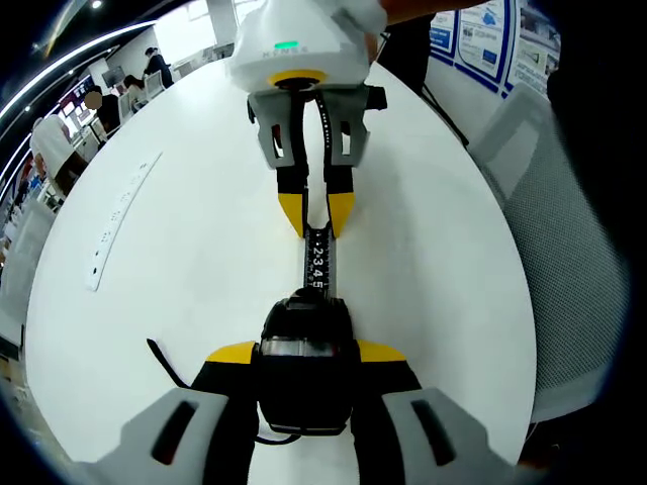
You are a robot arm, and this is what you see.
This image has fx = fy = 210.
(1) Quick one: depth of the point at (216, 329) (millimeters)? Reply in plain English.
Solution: 160 millimeters or so.
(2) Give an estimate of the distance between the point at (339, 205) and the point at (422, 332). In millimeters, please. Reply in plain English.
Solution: About 126 millimeters, straight-line.
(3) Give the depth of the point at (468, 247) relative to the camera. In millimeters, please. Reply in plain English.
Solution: Approximately 185 millimeters.
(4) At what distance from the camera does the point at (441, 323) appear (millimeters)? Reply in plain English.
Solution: Maybe 151 millimeters.
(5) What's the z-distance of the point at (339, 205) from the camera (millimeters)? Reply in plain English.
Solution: About 169 millimeters.
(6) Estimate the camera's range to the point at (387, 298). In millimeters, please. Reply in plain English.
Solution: About 167 millimeters from the camera.
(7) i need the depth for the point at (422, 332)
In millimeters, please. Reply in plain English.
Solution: I'd say 150 millimeters.
